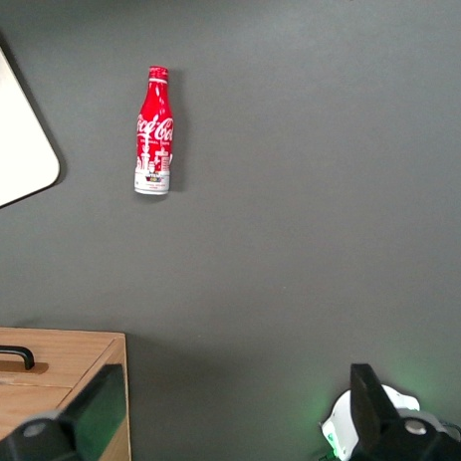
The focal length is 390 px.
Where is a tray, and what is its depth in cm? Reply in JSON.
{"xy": [6, 161], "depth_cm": 61.6}
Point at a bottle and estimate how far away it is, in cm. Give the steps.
Location: (154, 136)
Endpoints: (152, 193), (158, 65)
Span in pixels = √((158 − 152)² + (193 − 65)²) = 128 px
Real span ≈ 18.9 cm
Depth = focal length × real span / span in pixels = 390 × 18.9 / 128 = 57.6 cm
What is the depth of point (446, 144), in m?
0.61
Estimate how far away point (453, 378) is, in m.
0.70
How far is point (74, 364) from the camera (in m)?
0.56
